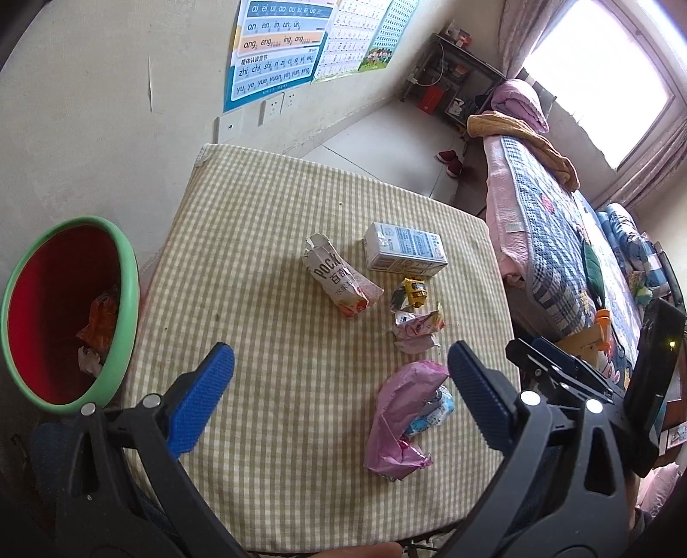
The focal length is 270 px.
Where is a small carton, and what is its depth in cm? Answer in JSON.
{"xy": [394, 249], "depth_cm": 32.6}
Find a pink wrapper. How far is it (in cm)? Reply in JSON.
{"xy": [404, 394], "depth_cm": 23.6}
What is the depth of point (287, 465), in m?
0.202
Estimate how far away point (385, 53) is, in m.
1.045
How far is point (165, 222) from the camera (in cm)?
56.5
